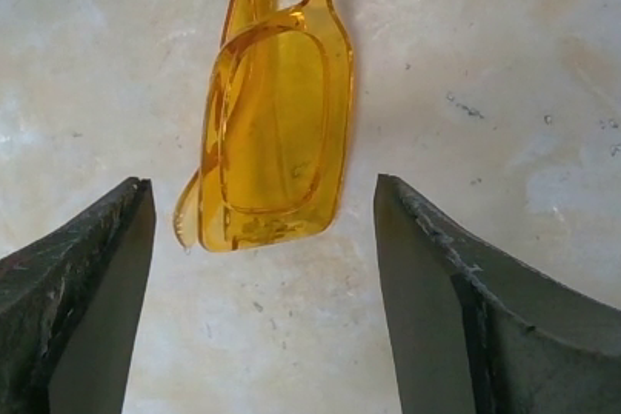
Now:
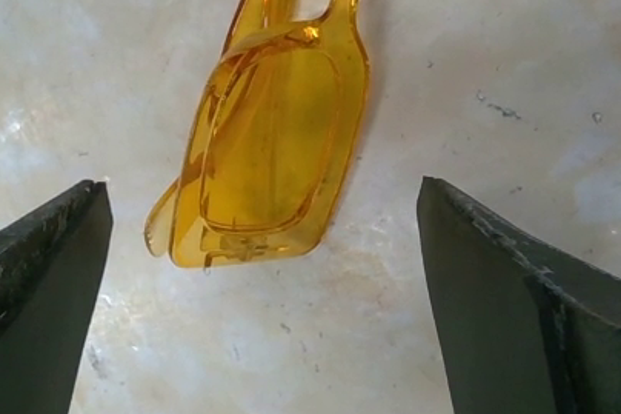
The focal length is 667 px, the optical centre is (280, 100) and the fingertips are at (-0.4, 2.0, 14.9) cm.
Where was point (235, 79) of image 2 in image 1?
[236, 66]
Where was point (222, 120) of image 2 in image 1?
[229, 109]
